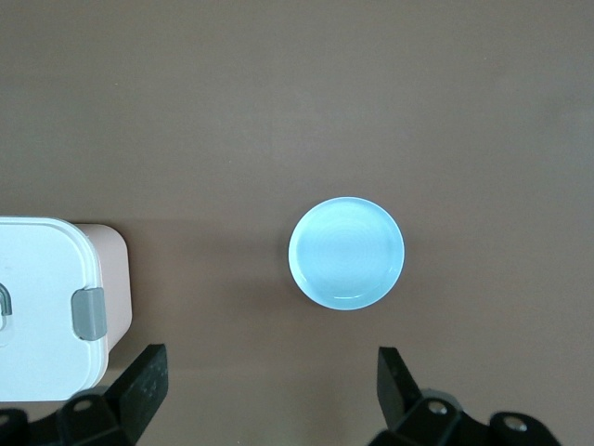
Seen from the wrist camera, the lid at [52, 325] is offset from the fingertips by 11.7 inches left.
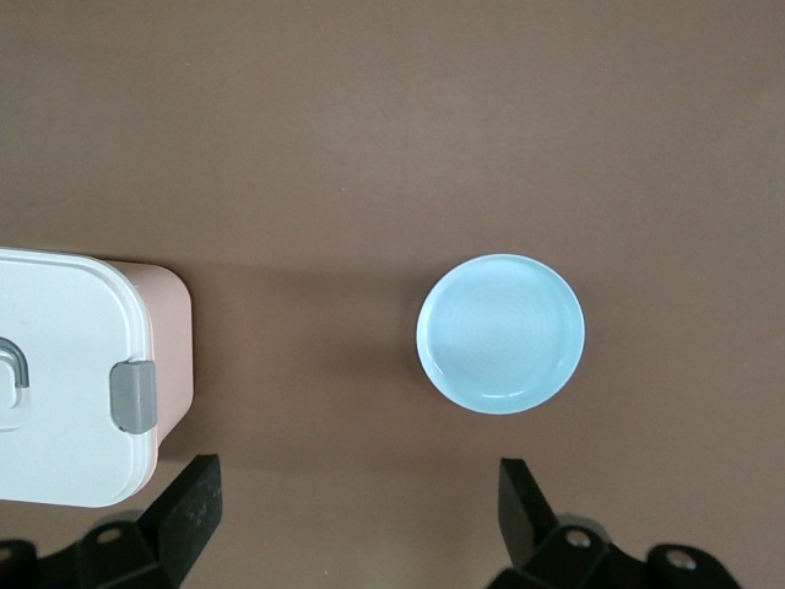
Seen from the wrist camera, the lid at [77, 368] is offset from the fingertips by 10.5 inches left.
